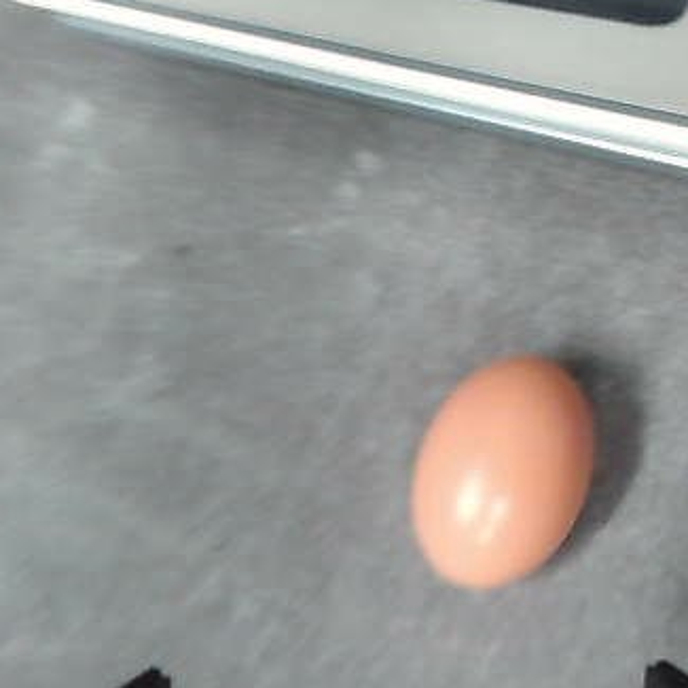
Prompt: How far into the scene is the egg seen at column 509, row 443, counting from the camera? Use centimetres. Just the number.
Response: 22.7

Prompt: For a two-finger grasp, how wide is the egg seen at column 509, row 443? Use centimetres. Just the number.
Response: 4.3

